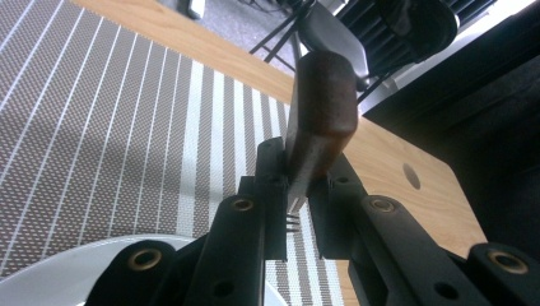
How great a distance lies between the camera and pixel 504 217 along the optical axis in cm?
118.6

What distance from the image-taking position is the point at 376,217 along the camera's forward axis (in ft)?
0.218

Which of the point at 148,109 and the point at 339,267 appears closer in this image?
the point at 148,109

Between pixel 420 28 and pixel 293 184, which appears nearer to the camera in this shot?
pixel 293 184

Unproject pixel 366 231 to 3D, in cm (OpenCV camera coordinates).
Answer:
(2.3, 1.9, 6.6)

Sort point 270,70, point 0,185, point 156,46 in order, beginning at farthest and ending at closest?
point 270,70
point 156,46
point 0,185

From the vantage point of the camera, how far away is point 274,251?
79mm

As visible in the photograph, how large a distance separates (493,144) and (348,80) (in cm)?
150.3

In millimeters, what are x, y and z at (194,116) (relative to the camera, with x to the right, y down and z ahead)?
(-62, -30, 227)

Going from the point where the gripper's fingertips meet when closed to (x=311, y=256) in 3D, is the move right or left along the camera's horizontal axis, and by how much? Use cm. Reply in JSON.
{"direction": "right", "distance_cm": 2.5}

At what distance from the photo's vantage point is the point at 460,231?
1.544 feet

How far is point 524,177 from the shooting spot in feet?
3.740

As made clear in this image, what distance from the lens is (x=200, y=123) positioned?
22.9cm

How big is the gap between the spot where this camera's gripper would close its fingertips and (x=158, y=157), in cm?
11.6

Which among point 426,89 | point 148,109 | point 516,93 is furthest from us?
point 426,89

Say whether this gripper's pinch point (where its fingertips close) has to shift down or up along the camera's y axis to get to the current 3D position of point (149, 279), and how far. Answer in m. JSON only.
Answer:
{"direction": "down", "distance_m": 0.017}

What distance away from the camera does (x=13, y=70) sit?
0.527 feet

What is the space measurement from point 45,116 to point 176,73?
10.5 centimetres

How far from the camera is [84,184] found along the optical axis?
6.11 inches

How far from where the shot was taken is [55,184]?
0.481 ft

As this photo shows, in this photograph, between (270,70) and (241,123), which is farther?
(270,70)

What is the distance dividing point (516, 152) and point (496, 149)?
68 millimetres

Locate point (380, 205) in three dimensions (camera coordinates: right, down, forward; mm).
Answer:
(29, 14, 72)

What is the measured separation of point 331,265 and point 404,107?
55.59 inches

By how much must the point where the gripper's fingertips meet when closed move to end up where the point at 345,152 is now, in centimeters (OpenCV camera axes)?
(8.7, -0.9, 23.9)

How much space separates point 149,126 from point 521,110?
1472 millimetres

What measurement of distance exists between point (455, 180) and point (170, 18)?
2.021 feet
